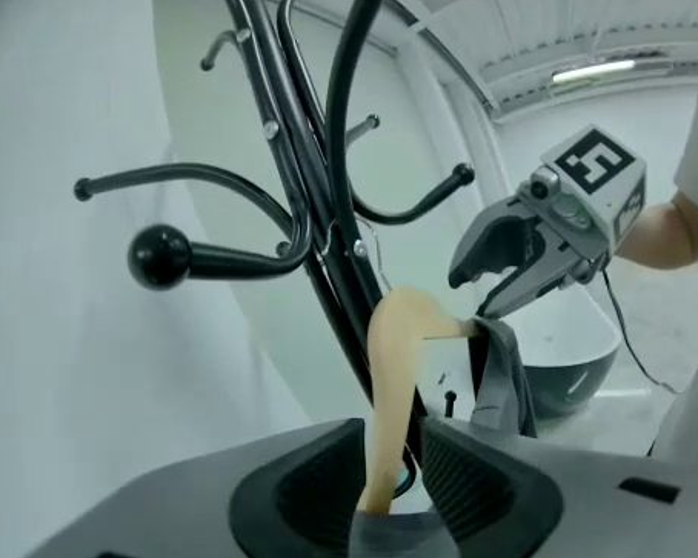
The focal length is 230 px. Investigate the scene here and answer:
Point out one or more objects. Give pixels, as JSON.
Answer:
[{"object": "hanger", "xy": [394, 383]}]

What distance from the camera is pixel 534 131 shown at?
121.08 inches

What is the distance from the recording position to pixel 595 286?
5.687ft

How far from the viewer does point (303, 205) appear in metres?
0.163

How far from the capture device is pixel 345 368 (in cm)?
68.8

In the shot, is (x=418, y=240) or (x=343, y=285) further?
(x=418, y=240)

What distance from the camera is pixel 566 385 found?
0.668m

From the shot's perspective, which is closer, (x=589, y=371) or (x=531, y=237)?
(x=531, y=237)

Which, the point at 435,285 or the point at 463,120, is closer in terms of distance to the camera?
the point at 435,285

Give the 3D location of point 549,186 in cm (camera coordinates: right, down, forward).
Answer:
(16.6, -8.7, 15.1)

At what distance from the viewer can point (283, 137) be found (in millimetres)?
158

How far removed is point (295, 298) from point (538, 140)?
496.8 centimetres

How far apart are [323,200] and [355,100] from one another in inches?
47.67

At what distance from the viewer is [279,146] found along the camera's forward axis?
0.160 meters

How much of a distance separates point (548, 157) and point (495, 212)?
73 mm

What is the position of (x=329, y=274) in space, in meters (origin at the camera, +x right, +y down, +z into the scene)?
(-0.014, -0.004, 0.175)

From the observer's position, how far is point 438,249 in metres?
1.315

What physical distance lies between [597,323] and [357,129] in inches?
57.60
